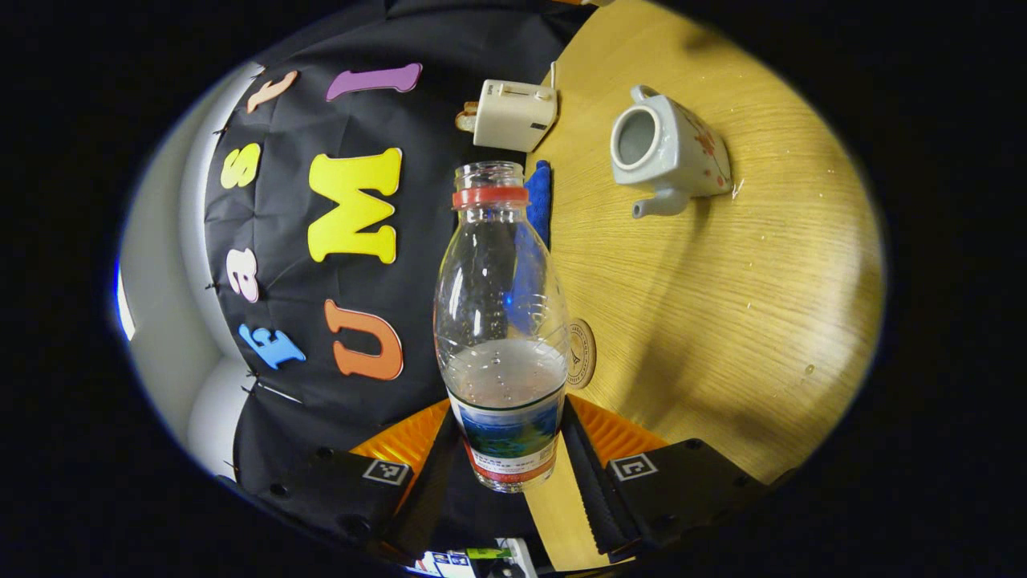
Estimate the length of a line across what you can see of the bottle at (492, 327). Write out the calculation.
Actual span ≈ 5.3 cm
Edges: (434, 333), (566, 321)
Span in pixels = √((566 − 434)² + (333 − 321)²) = 133 px
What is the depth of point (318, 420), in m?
0.680
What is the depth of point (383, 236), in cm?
58.6
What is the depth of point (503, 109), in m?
0.340
